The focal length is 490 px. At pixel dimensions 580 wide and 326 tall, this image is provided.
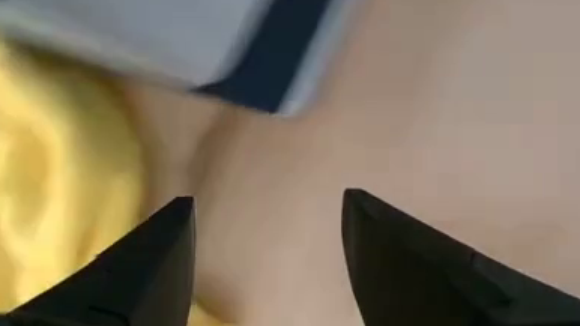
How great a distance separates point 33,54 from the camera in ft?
0.770

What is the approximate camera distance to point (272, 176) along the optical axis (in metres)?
0.201

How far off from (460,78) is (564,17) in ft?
0.129

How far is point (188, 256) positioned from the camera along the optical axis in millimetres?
96

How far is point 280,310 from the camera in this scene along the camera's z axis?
0.194 metres

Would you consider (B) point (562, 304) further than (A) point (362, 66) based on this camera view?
No

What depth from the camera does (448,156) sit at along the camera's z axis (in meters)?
0.185

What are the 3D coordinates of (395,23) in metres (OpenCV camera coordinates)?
(0.041, -0.055, 0.196)

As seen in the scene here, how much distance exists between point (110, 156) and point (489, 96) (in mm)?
162

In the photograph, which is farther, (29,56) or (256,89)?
(29,56)

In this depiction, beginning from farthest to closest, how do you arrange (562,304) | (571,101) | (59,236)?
(59,236) > (571,101) > (562,304)

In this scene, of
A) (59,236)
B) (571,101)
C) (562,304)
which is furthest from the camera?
(59,236)

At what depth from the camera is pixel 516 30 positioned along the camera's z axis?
0.184 meters

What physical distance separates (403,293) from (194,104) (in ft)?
0.512

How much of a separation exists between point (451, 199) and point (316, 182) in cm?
4.9

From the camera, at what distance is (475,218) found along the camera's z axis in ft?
0.590

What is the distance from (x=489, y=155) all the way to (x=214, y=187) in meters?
0.106

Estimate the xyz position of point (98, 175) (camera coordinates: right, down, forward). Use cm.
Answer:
(-9.0, 0.6, 21.9)

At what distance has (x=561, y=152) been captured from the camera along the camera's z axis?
17.6cm

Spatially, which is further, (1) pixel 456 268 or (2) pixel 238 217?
(2) pixel 238 217

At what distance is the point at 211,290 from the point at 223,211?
0.033 metres

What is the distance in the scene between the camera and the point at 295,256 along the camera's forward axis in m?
0.195

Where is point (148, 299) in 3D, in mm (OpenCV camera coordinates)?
(-19, 19, 65)
